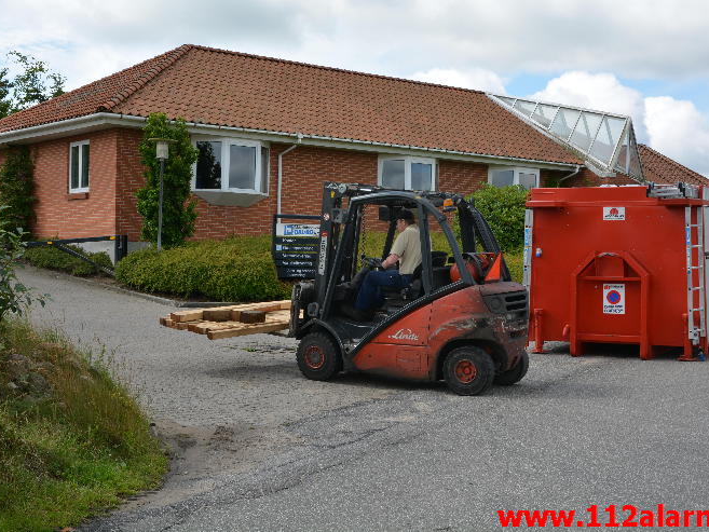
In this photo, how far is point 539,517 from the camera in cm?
525

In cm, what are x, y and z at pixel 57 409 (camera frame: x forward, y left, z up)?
(661, 211, -102)

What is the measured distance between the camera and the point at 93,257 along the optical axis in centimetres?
2182

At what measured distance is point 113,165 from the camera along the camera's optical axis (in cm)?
2238

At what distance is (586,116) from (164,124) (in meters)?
16.9

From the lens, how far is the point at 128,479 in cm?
597

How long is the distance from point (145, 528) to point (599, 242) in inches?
369

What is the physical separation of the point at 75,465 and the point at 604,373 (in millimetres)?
7279

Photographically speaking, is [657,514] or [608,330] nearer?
[657,514]

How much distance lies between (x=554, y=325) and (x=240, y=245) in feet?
29.0

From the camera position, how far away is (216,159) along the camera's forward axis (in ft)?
76.6

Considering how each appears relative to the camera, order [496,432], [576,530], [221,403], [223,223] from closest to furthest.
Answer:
[576,530] < [496,432] < [221,403] < [223,223]

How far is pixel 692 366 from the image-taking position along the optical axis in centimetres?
1204

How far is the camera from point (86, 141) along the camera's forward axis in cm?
2362

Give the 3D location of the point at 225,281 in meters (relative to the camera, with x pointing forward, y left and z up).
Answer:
(18.02, 2.52, -0.29)

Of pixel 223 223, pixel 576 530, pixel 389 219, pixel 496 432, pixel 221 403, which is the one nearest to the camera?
pixel 576 530

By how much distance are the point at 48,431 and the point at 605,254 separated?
29.1 ft

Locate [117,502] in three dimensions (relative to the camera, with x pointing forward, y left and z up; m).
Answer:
(5.58, 1.42, -1.42)

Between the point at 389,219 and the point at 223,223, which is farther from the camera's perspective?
the point at 223,223

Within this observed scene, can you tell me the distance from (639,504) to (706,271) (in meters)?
8.09

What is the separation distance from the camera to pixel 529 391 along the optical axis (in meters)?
9.84

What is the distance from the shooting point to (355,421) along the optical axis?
317 inches

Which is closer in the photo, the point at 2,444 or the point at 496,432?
the point at 2,444
